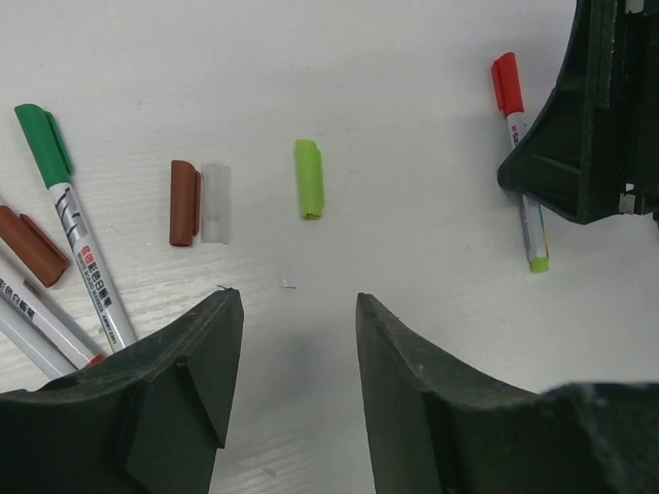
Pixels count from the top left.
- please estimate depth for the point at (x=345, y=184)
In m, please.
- 0.25m.
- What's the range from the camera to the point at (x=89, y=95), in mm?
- 219mm.
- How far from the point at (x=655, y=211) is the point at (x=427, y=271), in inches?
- 4in.
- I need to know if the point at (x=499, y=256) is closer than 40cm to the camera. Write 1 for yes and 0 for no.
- 1
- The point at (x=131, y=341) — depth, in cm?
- 20cm.
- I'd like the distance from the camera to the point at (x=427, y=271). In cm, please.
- 25cm.
